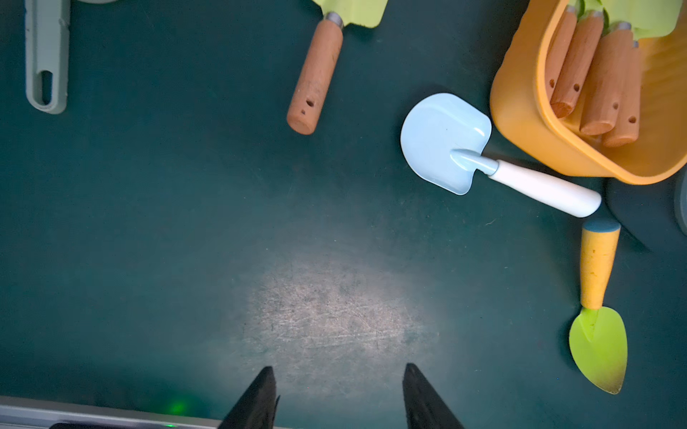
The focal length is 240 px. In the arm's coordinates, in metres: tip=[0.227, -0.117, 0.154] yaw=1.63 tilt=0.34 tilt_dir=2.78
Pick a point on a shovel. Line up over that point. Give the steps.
Shovel: at (447, 130)
Going straight down, the gripper lands at: (318, 256)
Offset right in the image ≈ 0.121 m
Offset up in the image ≈ 0.111 m
Image right, in the arm's axes = (cos(yaw), sin(yaw)) = (cos(1.63), sin(1.63)) = (-0.059, 0.998)
Image up, in the arm's axes = (-sin(yaw), cos(yaw)) = (-0.998, -0.059)
Move = offset right · image right + offset up · image up = 0.121 · (-0.059, 0.998) + 0.111 · (-0.998, -0.059) = (-0.118, 0.114) m
Target = tip + move = (0.227, -0.117) + (-0.118, 0.114) = (0.109, -0.003) m
Distance to move = √((-0.118)² + 0.114²) = 0.164 m
Lined up before moving (within 0.02 m)? 0.164 ≥ 0.02, so no
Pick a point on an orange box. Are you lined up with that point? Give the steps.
Orange box: at (592, 159)
Going straight down, the gripper lands at: (318, 256)
Offset right in the image ≈ 0.205 m
Offset up in the image ≈ 0.082 m
Image right, in the arm's axes = (cos(yaw), sin(yaw)) = (cos(1.63), sin(1.63)) = (-0.059, 0.998)
Image up, in the arm's axes = (-sin(yaw), cos(yaw)) = (-0.998, -0.059)
Move = offset right · image right + offset up · image up = 0.205 · (-0.059, 0.998) + 0.082 · (-0.998, -0.059) = (-0.094, 0.200) m
Target = tip + move = (0.227, -0.117) + (-0.094, 0.200) = (0.133, 0.083) m
Distance to move = √((-0.094)² + 0.200²) = 0.221 m
Lined up (within 0.02 m)? 0.221 ≥ 0.02, so no
